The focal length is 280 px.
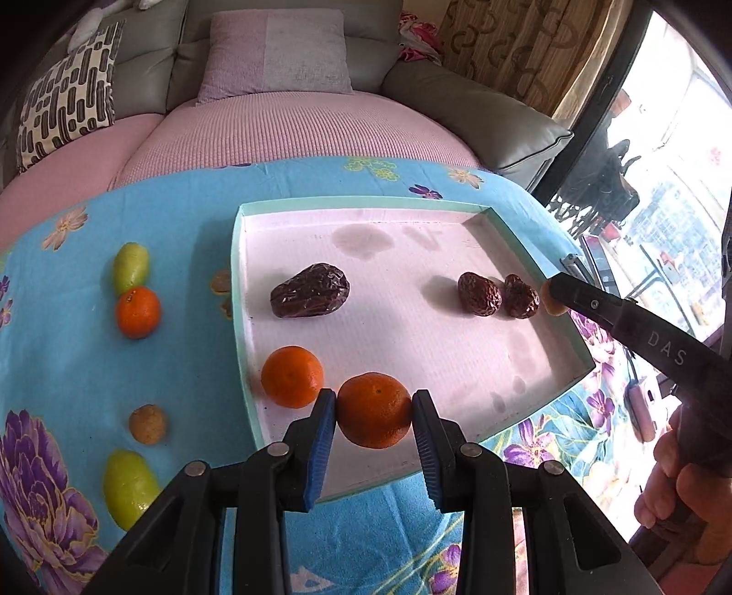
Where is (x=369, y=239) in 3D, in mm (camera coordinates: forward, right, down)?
(259, -2, -80)

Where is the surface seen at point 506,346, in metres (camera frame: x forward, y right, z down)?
(0.229, 0.120, 0.021)

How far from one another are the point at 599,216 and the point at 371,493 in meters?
1.481

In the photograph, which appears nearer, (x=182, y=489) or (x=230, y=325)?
(x=182, y=489)

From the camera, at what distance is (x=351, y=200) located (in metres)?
0.248

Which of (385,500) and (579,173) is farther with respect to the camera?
(579,173)

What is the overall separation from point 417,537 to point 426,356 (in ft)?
0.420

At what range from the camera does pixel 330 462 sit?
150mm

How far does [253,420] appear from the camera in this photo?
0.129 meters

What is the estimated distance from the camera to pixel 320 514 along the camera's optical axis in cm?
13.2

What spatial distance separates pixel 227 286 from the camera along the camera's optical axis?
199 mm

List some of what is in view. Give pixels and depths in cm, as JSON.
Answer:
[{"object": "blue flowered cloth", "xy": [192, 220], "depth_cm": 22.3}, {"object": "small brown fruit", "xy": [148, 424], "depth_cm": 11.6}, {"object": "white tray", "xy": [412, 220], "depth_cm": 29.0}, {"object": "orange tangerine", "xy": [374, 412], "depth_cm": 11.0}, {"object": "large dark date", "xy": [310, 296], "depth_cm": 17.8}]

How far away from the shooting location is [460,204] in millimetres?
295

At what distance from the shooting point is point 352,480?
0.147 meters

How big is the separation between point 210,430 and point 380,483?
10.4 cm

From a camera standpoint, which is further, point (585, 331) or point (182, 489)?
point (585, 331)

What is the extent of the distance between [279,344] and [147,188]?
279 mm

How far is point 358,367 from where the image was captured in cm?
18.7
